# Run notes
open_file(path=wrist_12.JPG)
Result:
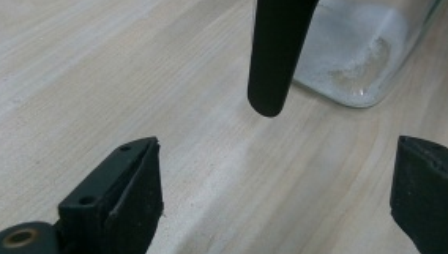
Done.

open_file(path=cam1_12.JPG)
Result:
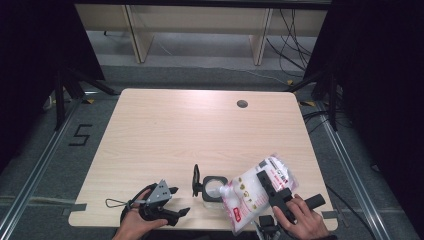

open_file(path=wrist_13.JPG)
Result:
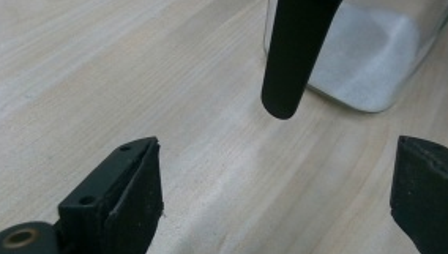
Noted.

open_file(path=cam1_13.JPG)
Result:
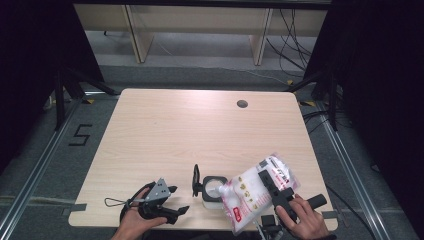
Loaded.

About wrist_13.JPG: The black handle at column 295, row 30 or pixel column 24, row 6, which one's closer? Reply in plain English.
Between pixel column 24, row 6 and the black handle at column 295, row 30, the lens is nearest to the black handle at column 295, row 30.
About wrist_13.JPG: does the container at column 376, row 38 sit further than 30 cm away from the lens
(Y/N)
N
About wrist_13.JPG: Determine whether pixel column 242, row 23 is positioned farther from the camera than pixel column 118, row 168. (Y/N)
Y
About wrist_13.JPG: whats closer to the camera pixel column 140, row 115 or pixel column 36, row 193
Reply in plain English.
Checking pixel column 140, row 115 against pixel column 36, row 193, the one with less depth is pixel column 36, row 193.
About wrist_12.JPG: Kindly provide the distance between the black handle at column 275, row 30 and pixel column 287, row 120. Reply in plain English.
The real-world distance between the black handle at column 275, row 30 and pixel column 287, row 120 is approximately 5.8 cm.
